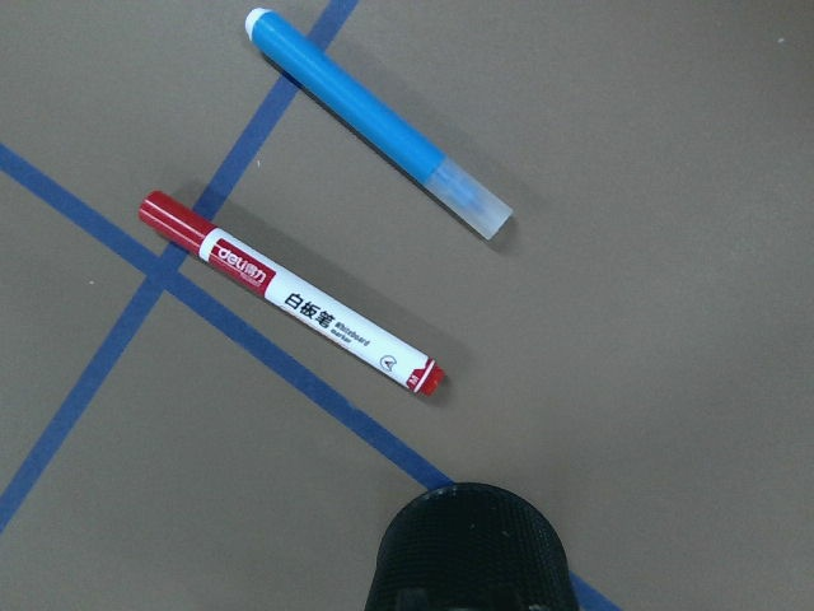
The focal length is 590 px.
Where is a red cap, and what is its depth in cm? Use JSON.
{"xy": [185, 228], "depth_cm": 24.4}
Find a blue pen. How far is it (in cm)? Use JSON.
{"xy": [286, 47], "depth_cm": 23.6}
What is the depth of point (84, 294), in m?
0.264
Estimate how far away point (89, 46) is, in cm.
25.5
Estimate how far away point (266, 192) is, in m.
0.254
